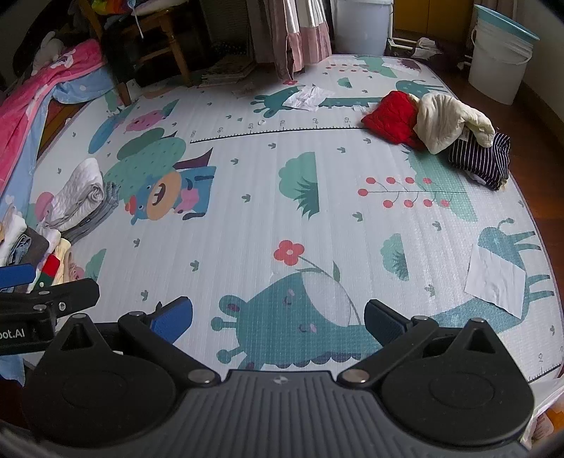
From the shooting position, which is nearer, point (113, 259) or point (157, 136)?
point (113, 259)

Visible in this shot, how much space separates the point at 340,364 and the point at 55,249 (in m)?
0.746

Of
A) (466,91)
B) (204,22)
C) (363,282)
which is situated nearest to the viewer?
(363,282)

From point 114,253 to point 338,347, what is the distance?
0.569 meters

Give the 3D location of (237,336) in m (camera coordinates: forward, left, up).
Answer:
(0.448, 0.068, -0.174)

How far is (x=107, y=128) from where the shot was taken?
38.86 inches

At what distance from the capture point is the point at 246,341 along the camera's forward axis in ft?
1.448

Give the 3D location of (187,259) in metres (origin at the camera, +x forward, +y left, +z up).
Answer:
(0.550, 0.192, -0.044)

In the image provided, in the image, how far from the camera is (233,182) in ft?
2.125

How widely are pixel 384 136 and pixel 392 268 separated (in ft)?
1.323

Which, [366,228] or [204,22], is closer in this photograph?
[366,228]

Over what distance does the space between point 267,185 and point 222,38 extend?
1.177m

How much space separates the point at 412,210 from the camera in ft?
1.753

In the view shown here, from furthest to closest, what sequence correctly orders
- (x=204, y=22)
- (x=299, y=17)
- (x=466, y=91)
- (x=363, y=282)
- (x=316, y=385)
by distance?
(x=204, y=22)
(x=466, y=91)
(x=299, y=17)
(x=363, y=282)
(x=316, y=385)

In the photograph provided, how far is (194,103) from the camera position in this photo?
93.1cm

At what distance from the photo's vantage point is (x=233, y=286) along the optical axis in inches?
19.72

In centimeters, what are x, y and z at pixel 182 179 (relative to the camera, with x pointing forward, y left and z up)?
(69.0, 25.9, 16.5)

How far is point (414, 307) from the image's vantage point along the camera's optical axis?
0.426 m

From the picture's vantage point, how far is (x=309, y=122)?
746 millimetres

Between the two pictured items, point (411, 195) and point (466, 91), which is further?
point (466, 91)

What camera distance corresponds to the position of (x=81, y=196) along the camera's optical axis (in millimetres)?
558

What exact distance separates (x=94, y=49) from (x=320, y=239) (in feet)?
4.278

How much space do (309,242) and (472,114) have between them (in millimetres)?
555
